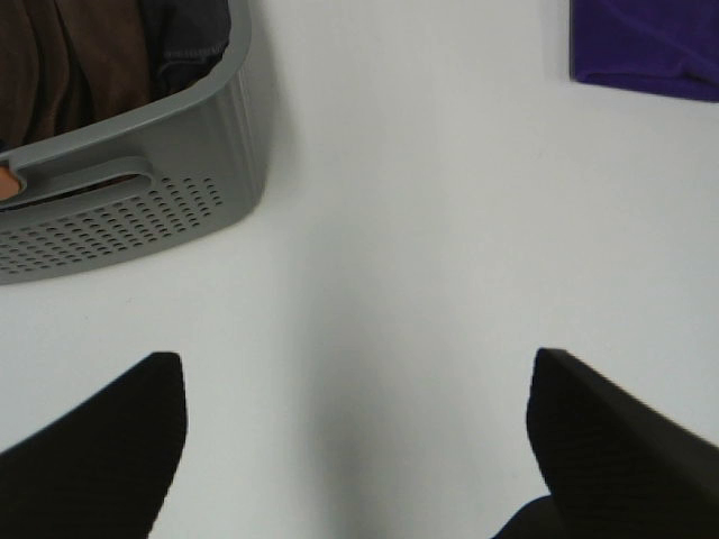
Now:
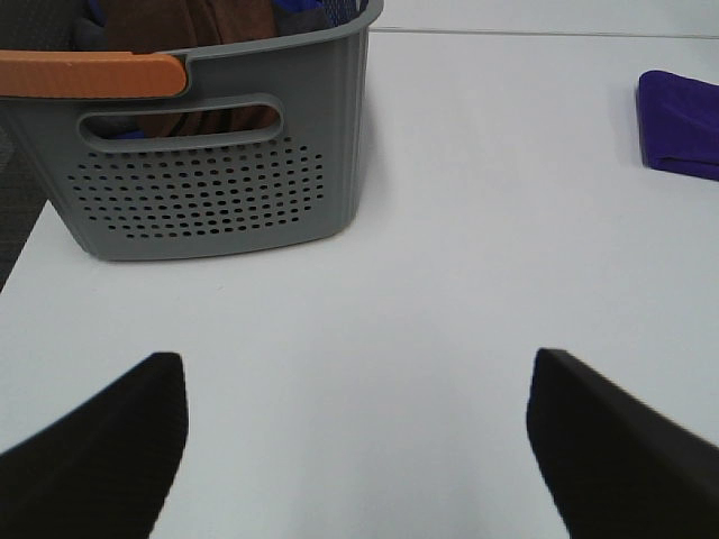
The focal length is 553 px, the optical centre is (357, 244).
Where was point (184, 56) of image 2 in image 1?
[8, 163]
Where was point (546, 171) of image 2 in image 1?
[468, 101]
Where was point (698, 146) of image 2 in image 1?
[627, 55]
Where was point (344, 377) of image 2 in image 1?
[273, 383]
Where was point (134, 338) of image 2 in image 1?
[47, 371]
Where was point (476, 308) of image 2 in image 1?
[399, 285]
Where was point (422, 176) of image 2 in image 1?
[334, 123]
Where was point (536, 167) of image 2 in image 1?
[457, 97]
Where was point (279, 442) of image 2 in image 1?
[218, 461]
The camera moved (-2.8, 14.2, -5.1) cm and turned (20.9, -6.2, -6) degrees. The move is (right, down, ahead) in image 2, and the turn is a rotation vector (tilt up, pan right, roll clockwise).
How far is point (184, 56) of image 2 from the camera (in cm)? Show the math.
In image 1: (8, 163)
Lens distortion: small
Corrected for the turn = (8, 163) rotated by (-20.9, 6.2, 6) degrees = (85, 334)
Shift in y = 334 - 56 = 278 px
Pixels from centre = 334 - 244 = 90 px
Depth = (focal length * move down - pixels from centre * move ahead) / shift = (553 * 14.2 - 90 * (-5.1)) / 278 = (7852.6 - (-459)) / 278 = 8311.6 / 278 = 29.9 cm
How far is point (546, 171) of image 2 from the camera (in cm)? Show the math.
In image 1: (468, 101)
Lens distortion: small
Corrected for the turn = (468, 101) rotated by (-20.9, 6.2, 6) degrees = (533, 320)
Shift in y = 320 - 171 = 149 px
Pixels from centre = 320 - 244 = 76 px
Depth = (focal length * move down - pixels from centre * move ahead) / shift = (553 * 14.2 - 76 * (-5.1)) / 149 = (7852.6 - (-387.6)) / 149 = 8240.2 / 149 = 55.3 cm
